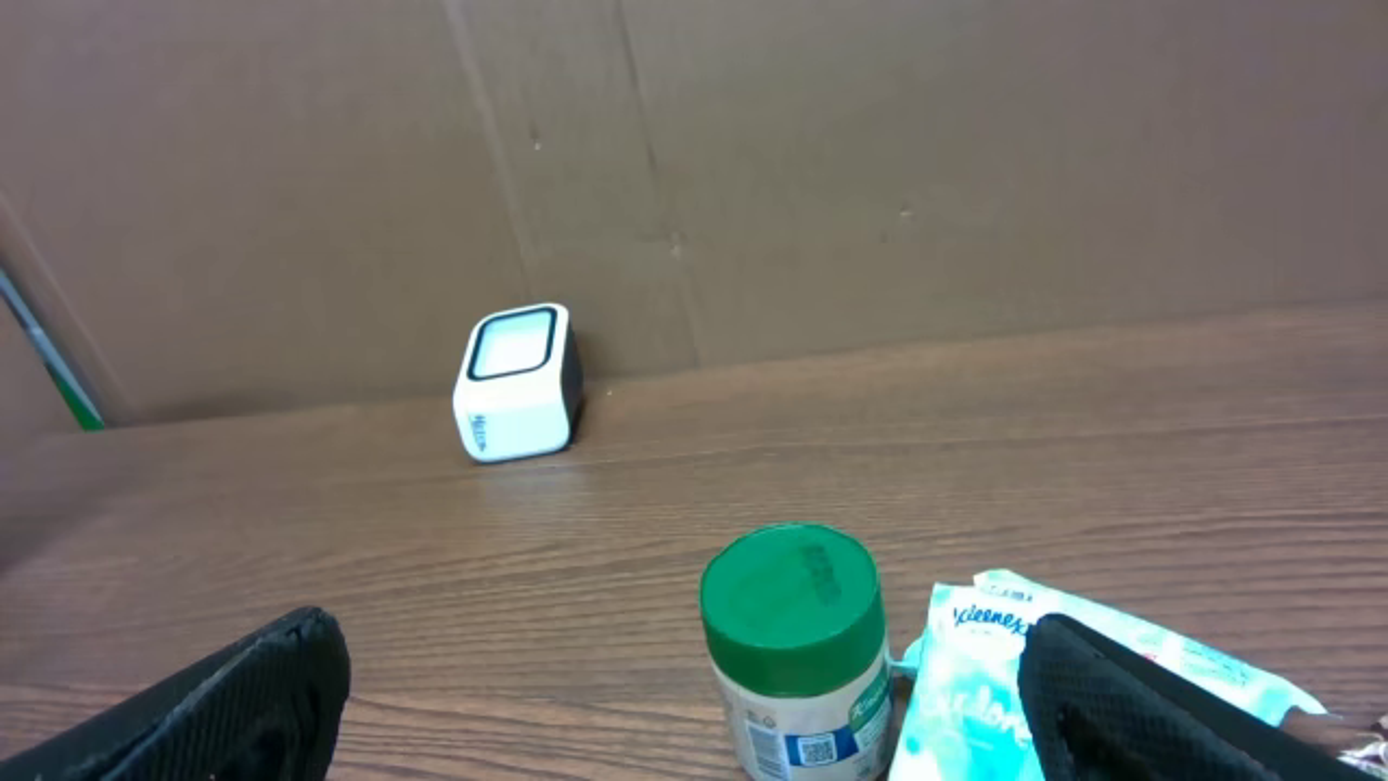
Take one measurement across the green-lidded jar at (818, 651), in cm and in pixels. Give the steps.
Real size: about 5.9 cm
Edge pixels: (712, 658), (886, 648)
Size in pixels = sqrt((886 - 712)^2 + (658 - 648)^2) = 174 px
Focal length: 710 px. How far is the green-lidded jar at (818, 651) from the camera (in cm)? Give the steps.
Depth = focal length * real size / size in pixels = 710 * 5.9 / 174 = 24.1 cm
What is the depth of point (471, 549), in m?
0.461
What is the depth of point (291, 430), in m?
0.734
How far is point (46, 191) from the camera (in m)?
0.767
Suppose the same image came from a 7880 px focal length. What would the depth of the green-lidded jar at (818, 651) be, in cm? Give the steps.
Depth = focal length * real size / size in pixels = 7880 * 5.9 / 174 = 267.2 cm
